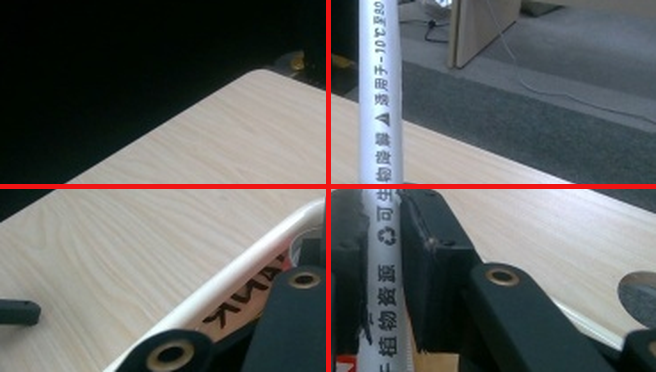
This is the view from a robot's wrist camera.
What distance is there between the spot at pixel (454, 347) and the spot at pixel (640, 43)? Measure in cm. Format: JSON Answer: {"answer_cm": 207.8}
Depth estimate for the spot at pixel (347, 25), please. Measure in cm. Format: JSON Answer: {"answer_cm": 151.0}
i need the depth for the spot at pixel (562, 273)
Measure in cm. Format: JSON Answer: {"answer_cm": 28.9}
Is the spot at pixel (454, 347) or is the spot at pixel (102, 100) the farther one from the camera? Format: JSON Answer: {"answer": "spot at pixel (102, 100)"}
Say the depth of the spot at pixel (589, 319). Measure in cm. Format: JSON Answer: {"answer_cm": 26.2}
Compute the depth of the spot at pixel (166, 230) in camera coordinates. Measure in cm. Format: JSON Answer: {"answer_cm": 38.6}
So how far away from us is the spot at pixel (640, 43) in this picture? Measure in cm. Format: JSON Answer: {"answer_cm": 156.9}
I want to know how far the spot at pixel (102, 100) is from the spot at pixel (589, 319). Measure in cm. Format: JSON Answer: {"answer_cm": 111.7}
